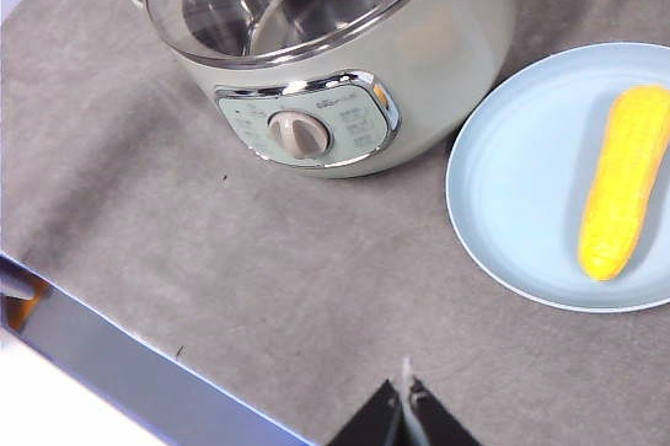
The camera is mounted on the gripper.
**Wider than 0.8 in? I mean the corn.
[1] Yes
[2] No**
[1]

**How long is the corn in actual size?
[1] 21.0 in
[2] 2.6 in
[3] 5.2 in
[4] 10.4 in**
[3]

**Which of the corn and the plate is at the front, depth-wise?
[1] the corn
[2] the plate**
[1]

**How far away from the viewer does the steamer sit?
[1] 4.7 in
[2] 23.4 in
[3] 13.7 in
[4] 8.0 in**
[3]

